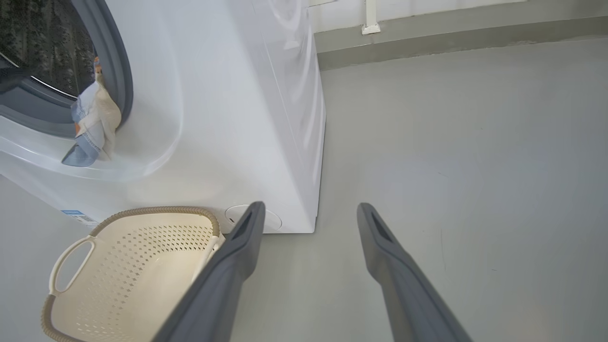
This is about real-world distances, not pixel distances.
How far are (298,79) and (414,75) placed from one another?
1.937ft

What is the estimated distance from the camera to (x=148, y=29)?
21.4 cm

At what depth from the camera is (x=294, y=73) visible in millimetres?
362

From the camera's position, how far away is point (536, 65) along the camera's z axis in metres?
0.687

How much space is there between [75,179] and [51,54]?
0.259m

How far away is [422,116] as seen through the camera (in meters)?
0.649

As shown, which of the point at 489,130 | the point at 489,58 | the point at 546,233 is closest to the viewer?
the point at 546,233

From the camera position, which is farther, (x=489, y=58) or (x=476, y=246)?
(x=489, y=58)

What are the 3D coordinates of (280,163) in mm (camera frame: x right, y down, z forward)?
(-34, -12, 320)

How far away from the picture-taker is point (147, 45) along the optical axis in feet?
0.743

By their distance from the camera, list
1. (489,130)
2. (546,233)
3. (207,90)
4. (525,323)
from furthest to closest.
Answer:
(489,130) → (546,233) → (525,323) → (207,90)

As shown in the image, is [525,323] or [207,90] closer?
[207,90]

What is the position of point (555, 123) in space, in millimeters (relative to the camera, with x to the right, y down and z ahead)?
(600, -118, 532)

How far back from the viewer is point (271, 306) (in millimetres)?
412

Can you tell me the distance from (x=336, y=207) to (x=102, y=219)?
1.754 ft

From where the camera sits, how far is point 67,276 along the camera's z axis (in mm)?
387

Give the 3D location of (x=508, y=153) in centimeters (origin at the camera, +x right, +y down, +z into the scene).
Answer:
(45.4, -4.2, 51.0)

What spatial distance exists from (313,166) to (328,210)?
0.352ft

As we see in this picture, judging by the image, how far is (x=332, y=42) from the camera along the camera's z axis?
0.897 m

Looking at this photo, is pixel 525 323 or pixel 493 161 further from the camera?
pixel 493 161

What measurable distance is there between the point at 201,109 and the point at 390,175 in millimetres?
432

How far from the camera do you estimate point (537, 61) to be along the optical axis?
0.697m

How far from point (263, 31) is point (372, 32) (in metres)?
0.798
